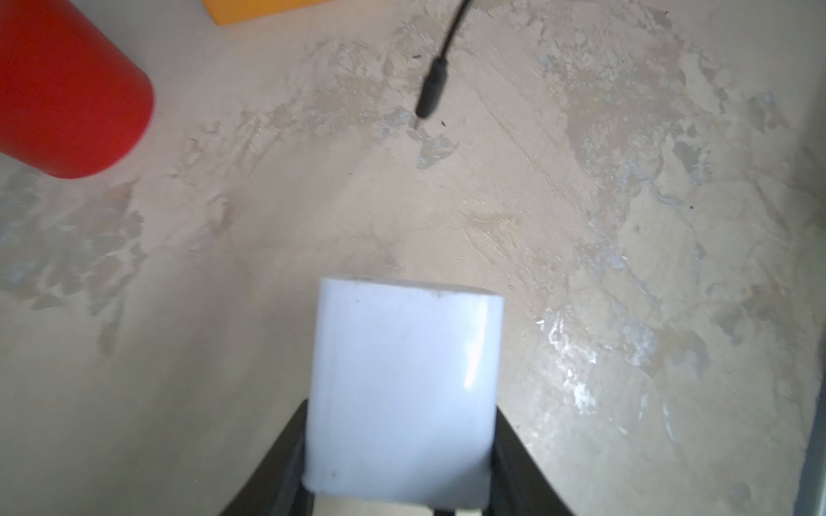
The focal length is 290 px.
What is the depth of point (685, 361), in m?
0.16
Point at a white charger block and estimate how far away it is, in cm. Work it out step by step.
Location: (403, 379)
Opposite edges: (310, 385), (495, 402)
Span in the image = √((495 - 310)² + (402 - 385)²) = 186 px
True span ≈ 4.5 cm
Depth = focal length × true span / span in the image = 290 × 4.5 / 186 = 7.0 cm
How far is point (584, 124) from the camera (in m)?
0.20
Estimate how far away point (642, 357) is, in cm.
16.3
